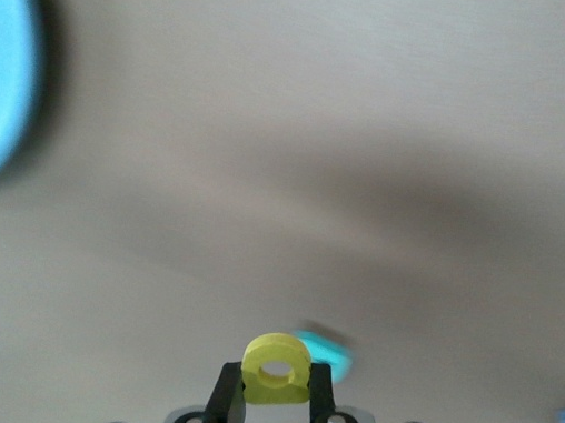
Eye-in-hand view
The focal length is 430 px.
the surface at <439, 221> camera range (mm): 217
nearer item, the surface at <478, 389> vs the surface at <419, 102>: surface at <419, 102>
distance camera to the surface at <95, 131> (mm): 249
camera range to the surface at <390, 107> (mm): 207
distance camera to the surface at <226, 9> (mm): 213
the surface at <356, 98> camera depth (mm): 210
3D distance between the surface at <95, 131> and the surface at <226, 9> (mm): 101
